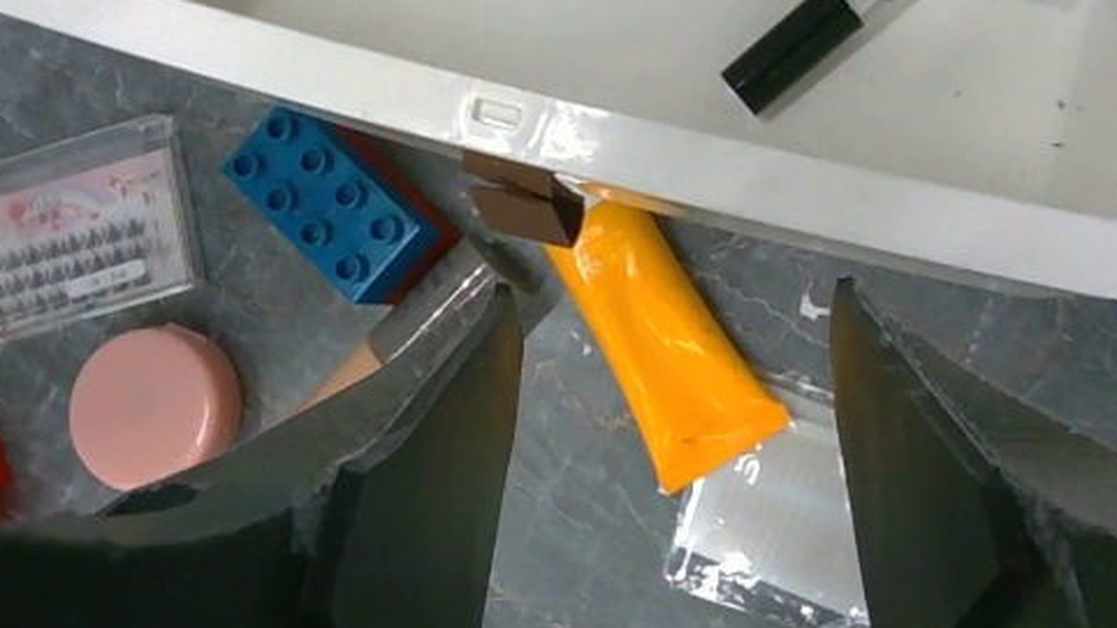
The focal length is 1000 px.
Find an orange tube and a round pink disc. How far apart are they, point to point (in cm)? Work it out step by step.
Orange tube: at (705, 411), depth: about 31.4 cm
Round pink disc: at (151, 411), depth: about 33.2 cm
Offset in the image plane: about 18.4 cm
Depth offset = 33.2 - 31.4 = 1.8 cm
Total distance = sqrt(offset in the image plane^2 + depth offset^2) = sqrt(18.4^2 + 1.8^2) = 18.5 cm
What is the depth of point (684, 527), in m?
0.321
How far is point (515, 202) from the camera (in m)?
0.215
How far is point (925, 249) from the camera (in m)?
0.183
